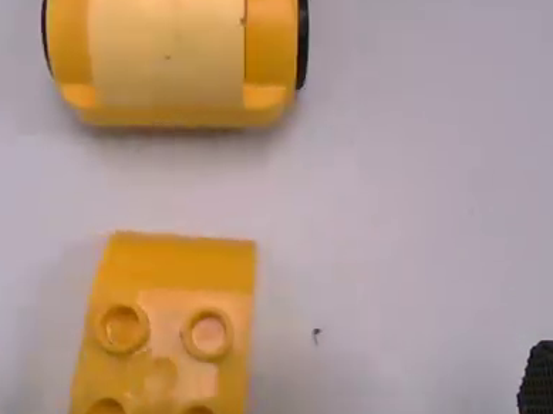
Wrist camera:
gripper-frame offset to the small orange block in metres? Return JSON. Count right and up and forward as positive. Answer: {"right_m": -0.017, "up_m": -0.004, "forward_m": 0.002}
